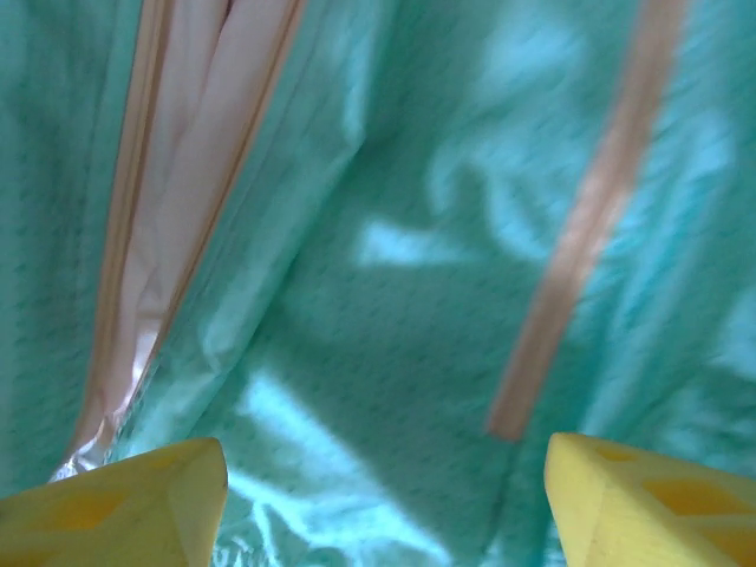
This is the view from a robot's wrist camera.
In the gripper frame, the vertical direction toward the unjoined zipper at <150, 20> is up.
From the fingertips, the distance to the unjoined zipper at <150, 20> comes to 142 mm.
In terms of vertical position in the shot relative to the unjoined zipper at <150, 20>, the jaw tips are further down.
